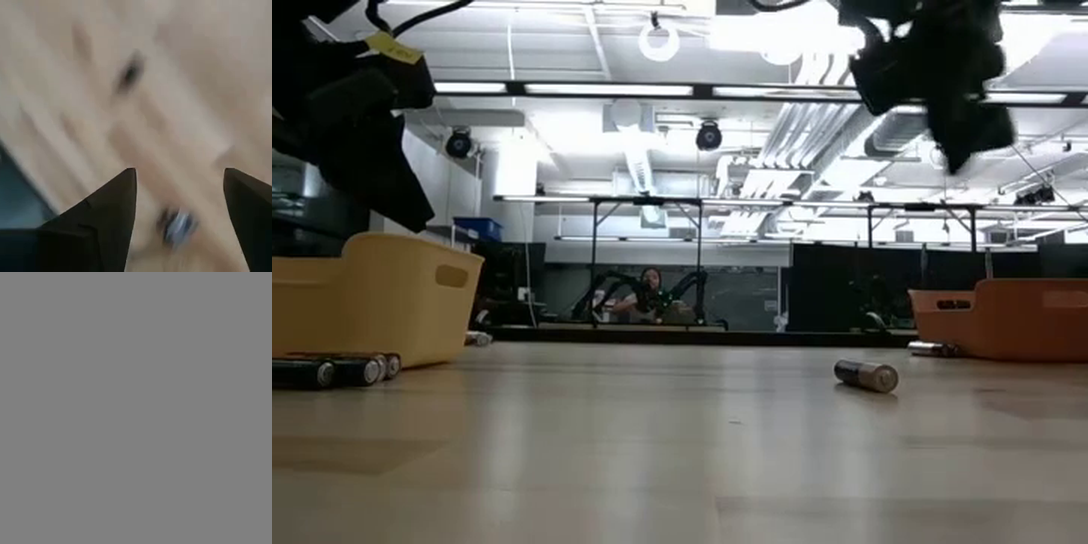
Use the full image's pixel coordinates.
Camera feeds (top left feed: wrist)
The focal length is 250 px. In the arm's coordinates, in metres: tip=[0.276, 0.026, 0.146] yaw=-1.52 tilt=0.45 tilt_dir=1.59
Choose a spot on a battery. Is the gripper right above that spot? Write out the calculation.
Battery: at (178, 223)
Going straight down, the gripper lands at: (241, 107)
Gap right in the picture ≈ -0.062 m
Gap up in the picture ≈ -0.161 m
Picture right, in the arm's axes = (cos(yaw), sin(yaw)) = (cos(-1.52), sin(-1.52)) = (0.051, -0.999)
Picture up, in the arm's axes = (-sin(yaw), cos(yaw)) = (0.999, 0.051)
Move = gap right · picture right + gap up · picture up = -0.062 · (0.051, -0.999) + (-0.161) · (0.999, 0.051) = (-0.164, 0.054) m
New position = tip + move = (0.276, 0.026) + (-0.164, 0.054) = (0.112, 0.080) m
Length of the move = √((-0.164)² + 0.054²) = 0.173 m
Lined up (within 0.02 m)? 0.173 ≥ 0.02, so no
